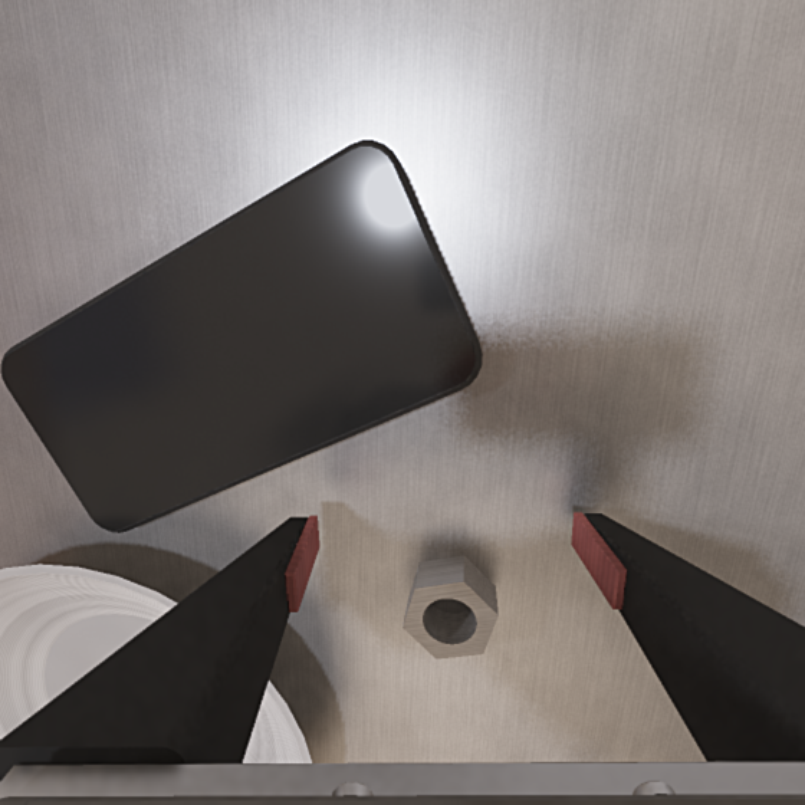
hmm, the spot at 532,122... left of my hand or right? I'm going with right.
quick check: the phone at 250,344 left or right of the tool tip Left for the phone at 250,344.
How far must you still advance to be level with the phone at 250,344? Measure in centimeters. About 1.2 centimeters along the axis.
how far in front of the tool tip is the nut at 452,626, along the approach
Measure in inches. That'd be 0.2 inches.
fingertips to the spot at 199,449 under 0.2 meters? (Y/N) Y
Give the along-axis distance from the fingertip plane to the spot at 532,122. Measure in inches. The spot at 532,122 is 0.4 inches ahead.
